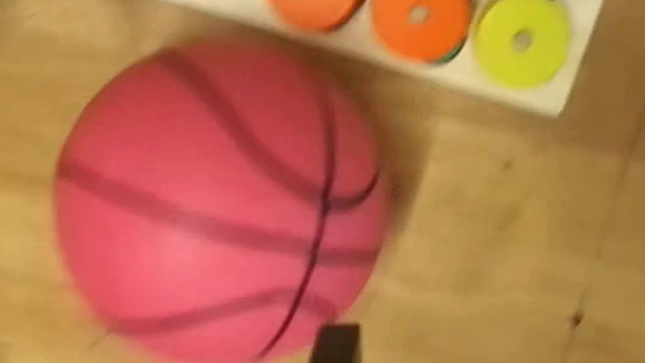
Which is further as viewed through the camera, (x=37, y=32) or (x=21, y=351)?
(x=21, y=351)

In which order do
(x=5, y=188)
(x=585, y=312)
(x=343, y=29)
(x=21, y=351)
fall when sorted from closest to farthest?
(x=343, y=29), (x=585, y=312), (x=5, y=188), (x=21, y=351)

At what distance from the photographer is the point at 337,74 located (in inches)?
14.90

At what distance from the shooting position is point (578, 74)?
0.360 meters

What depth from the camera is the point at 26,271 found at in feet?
1.429

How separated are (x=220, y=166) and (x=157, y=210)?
0.081 ft

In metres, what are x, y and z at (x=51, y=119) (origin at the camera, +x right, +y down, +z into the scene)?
(-0.116, -0.026, 0.409)

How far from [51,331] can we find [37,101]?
0.371 ft

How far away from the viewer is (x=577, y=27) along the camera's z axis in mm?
346

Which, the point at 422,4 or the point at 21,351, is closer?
the point at 422,4

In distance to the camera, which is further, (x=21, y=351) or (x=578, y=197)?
(x=21, y=351)

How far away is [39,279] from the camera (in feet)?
1.430

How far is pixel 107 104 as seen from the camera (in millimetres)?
314

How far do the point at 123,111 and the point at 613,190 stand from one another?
20.3 centimetres

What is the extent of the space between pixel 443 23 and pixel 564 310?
14.7 cm

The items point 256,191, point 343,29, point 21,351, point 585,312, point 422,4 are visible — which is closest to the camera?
point 256,191

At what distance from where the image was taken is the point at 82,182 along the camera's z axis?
309 millimetres

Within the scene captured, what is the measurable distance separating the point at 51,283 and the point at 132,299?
0.141 metres

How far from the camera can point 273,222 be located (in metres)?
0.300

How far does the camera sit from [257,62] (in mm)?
318

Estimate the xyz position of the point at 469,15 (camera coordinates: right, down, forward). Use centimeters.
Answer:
(5.6, -6.3, 33.6)

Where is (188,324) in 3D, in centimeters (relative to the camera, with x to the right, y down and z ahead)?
(-4.5, 4.9, 31.1)

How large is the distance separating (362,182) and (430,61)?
5.7 cm
